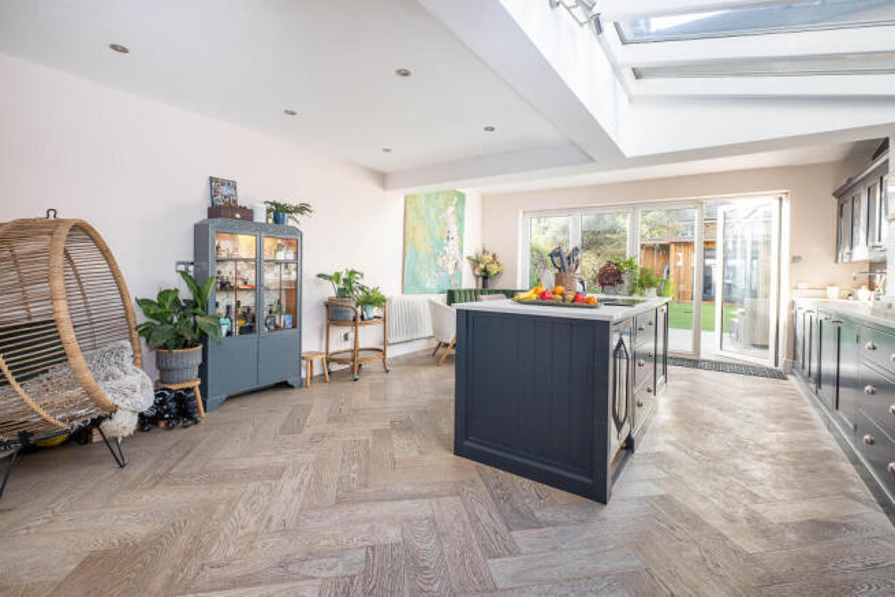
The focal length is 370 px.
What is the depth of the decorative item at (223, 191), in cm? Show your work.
Endpoints: (215, 176), (215, 206)
Physical span: about 25.7 cm
Apparent span = 206 - 176 = 30 px
Distance = focal length * physical span / apparent span = 370 * 25.7 / 30 = 317.0 cm
